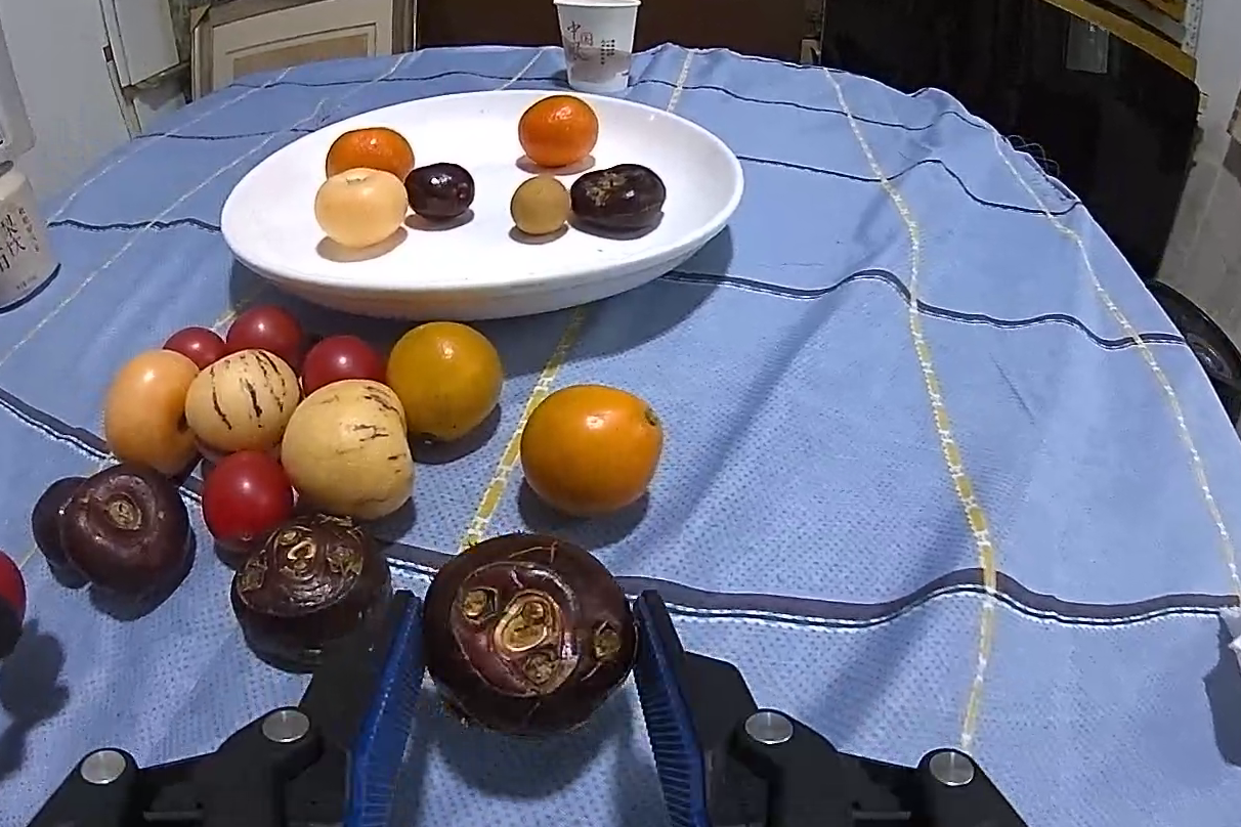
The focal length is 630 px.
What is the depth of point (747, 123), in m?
0.423
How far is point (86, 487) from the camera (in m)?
0.159
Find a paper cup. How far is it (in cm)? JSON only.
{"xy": [597, 26], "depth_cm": 43.4}
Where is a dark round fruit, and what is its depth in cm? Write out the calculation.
Position in the image: (528, 630)
Edges: (502, 536), (551, 731)
Apparent span = √((551 − 502)² + (731 − 536)²) = 201 px
True span ≈ 3.8 cm
Depth = focal length × true span / apparent span = 630 × 3.8 / 201 = 11.9 cm
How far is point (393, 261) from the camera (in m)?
0.272
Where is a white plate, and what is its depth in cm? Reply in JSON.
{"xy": [398, 289], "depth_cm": 20.3}
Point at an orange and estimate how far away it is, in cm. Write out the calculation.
Position in the image: (591, 446)
Edges: (524, 428), (653, 472)
Apparent span = √((653 − 524)² + (472 − 428)²) = 136 px
True span ≈ 3.7 cm
Depth = focal length × true span / apparent span = 630 × 3.7 / 136 = 17.1 cm
